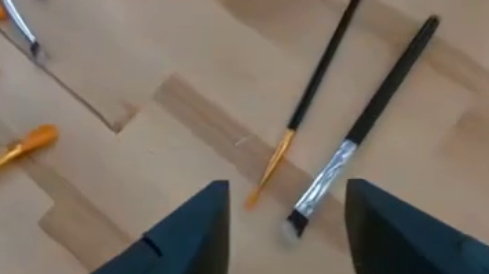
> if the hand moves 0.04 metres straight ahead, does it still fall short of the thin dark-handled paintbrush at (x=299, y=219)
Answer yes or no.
Yes
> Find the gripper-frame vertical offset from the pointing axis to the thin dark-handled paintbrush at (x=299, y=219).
0.058 metres down
